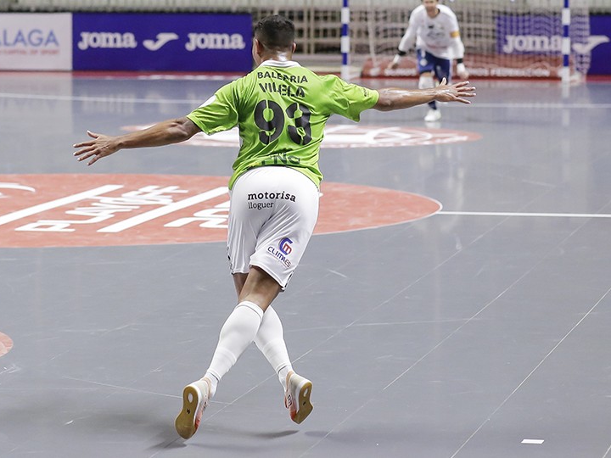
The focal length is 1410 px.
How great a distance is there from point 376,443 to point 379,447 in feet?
0.20

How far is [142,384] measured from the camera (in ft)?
22.5

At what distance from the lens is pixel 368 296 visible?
902cm

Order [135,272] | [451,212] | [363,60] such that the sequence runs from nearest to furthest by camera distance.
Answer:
[135,272] → [451,212] → [363,60]

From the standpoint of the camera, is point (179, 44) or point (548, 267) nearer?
point (548, 267)

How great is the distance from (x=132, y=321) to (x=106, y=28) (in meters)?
24.1

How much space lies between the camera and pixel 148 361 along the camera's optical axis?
289 inches

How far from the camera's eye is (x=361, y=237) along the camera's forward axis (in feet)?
37.0

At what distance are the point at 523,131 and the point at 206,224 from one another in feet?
28.5

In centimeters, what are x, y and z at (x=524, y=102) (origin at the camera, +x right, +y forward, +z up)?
(376, 2440, 218)

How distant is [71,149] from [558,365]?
36.2ft

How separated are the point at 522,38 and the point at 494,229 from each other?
18.8 m

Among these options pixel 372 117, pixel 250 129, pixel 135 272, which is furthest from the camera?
pixel 372 117

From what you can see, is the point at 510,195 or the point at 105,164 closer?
the point at 510,195

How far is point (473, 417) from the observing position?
632cm

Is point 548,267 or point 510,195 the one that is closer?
point 548,267

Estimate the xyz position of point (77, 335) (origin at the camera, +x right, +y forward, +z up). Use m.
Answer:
(-1.28, 7.92, -0.60)

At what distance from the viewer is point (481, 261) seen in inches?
401

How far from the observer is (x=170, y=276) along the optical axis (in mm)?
9684

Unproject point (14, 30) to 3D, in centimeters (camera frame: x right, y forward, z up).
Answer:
(-655, 3168, 445)

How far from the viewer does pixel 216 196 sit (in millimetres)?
13412

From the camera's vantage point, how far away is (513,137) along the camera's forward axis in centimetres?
1870

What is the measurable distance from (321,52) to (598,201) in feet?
64.4
